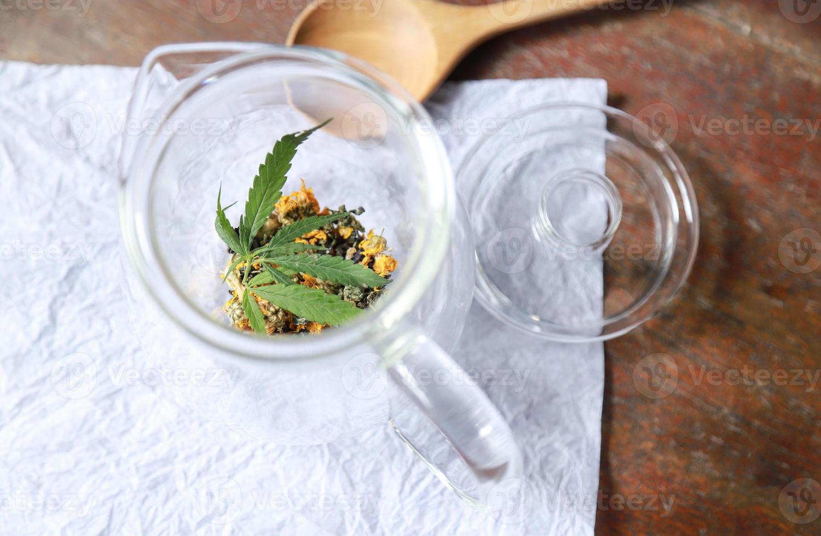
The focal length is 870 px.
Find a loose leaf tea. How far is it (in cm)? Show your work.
Position in the image: (295, 257)
Edge pixels: (255, 176), (336, 324)
Size in pixels = sqrt((336 - 255)**2 + (324 - 176)**2) = 169 px
Real size ~ 5.3 cm
Distance = focal length * real size / size in pixels = 870 * 5.3 / 169 = 27.3 cm
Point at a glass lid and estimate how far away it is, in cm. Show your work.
Position in the image: (579, 221)
Edge pixels: (526, 111), (631, 328)
Size in pixels = sqrt((631 - 526)**2 + (328 - 111)**2) = 241 px
Real size ~ 9.7 cm
Distance = focal length * real size / size in pixels = 870 * 9.7 / 241 = 35.0 cm
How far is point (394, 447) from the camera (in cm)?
32.5
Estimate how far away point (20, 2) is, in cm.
35.0
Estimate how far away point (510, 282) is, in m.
0.34
